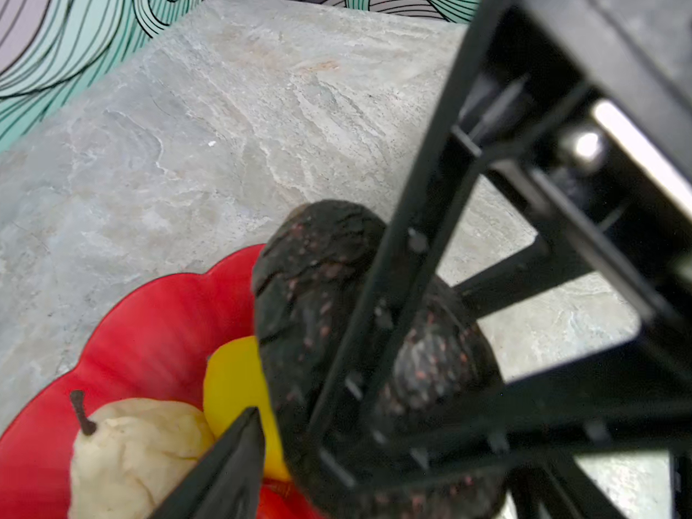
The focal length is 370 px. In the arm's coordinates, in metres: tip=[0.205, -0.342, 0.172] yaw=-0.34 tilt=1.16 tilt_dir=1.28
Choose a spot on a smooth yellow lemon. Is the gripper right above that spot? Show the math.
Smooth yellow lemon: pixel (234, 381)
Going straight down, the gripper lands at: (412, 482)
Error right in the image ≈ -0.094 m
Error up in the image ≈ 0.039 m
Image right, in the arm's axes = (cos(yaw), sin(yaw)) = (cos(-0.34), sin(-0.34)) = (0.943, -0.333)
Image up, in the arm's axes = (-sin(yaw), cos(yaw)) = (0.333, 0.943)
Move = error right × image right + error up × image up = -0.094 × (0.943, -0.333) + 0.039 × (0.333, 0.943) = (-0.076, 0.068) m
New position = tip + move = (0.205, -0.342) + (-0.076, 0.068) = (0.129, -0.274) m
Distance to move = √((-0.076)² + 0.068²) = 0.102 m
Lined up (within 0.02 m)? 0.102 ≥ 0.02, so no
